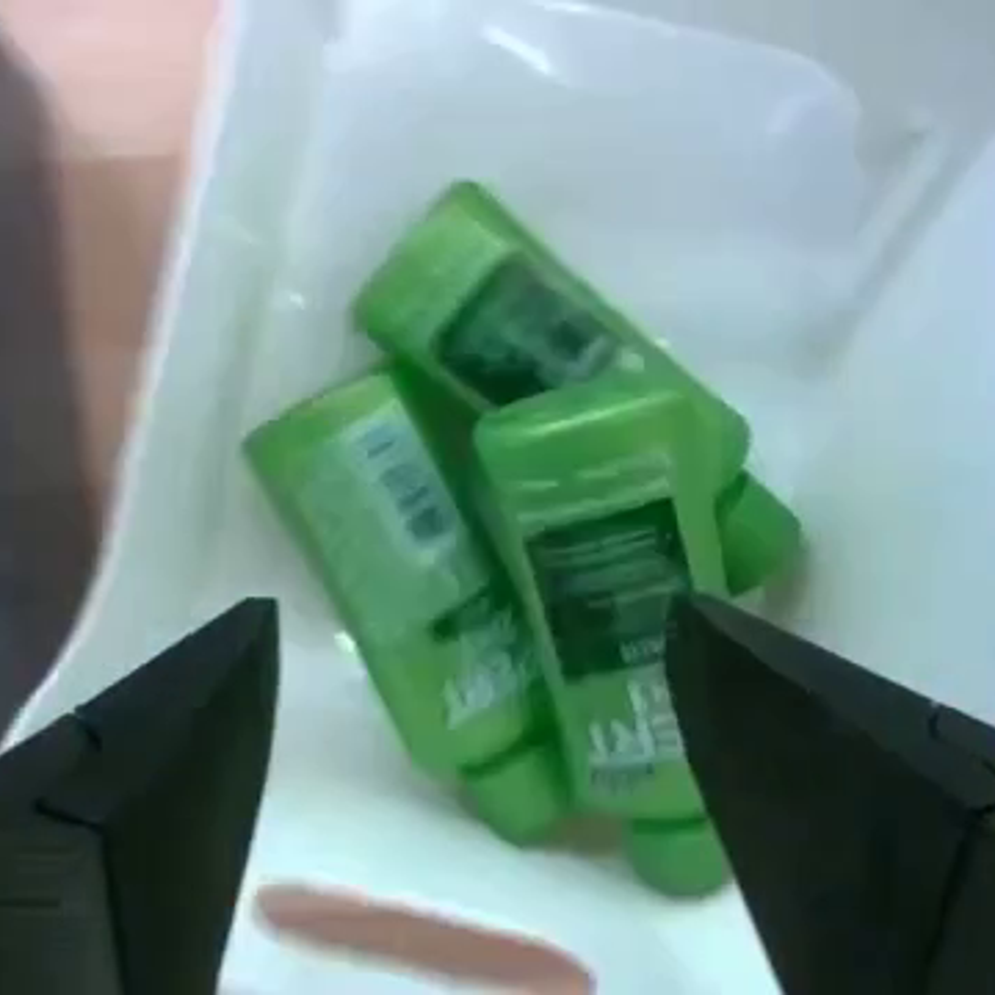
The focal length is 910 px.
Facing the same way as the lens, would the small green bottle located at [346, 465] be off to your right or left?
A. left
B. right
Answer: A.
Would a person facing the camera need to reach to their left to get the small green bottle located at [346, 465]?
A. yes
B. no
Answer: B.
